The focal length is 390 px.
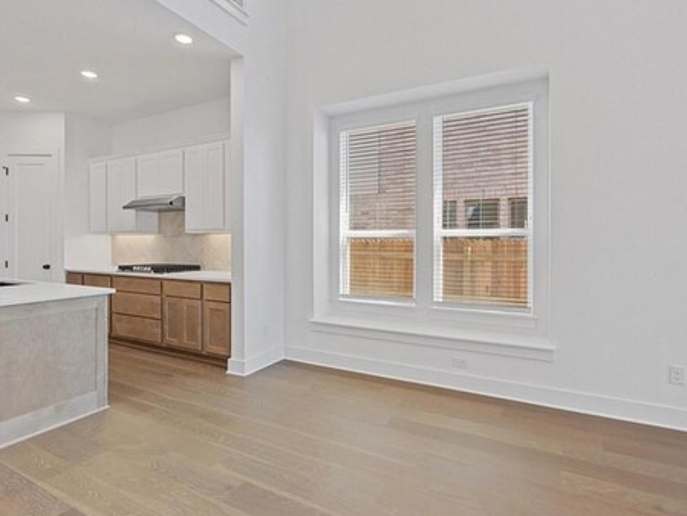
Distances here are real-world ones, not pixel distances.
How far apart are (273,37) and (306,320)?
2.83 m

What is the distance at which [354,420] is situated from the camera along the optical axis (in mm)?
2714

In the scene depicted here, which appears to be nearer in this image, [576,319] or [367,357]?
[576,319]

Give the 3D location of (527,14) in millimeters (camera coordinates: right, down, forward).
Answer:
(1379, -1829, 2843)

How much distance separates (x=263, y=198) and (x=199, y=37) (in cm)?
142

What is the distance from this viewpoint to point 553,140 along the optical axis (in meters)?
2.82

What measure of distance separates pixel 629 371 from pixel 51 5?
15.6ft

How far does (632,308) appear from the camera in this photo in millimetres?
2628

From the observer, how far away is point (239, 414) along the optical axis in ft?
9.19

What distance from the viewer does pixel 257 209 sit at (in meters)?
3.65

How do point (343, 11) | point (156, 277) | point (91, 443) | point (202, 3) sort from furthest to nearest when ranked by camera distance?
point (156, 277), point (343, 11), point (202, 3), point (91, 443)

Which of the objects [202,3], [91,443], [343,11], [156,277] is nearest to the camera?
[91,443]

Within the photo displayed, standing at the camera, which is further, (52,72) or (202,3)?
(52,72)

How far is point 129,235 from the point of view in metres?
5.52

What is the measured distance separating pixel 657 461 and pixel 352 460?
1.68 m

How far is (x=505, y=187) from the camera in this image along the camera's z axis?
3.22 m

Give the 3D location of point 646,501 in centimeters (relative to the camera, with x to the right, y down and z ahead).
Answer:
(141, 113, 185)

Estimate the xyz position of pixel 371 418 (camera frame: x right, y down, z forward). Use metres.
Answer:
(0.19, 1.10, 2.73)

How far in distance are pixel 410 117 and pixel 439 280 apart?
5.04ft

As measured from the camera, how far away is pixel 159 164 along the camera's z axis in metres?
4.75

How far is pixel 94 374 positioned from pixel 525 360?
318cm

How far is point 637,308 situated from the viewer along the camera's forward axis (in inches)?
103
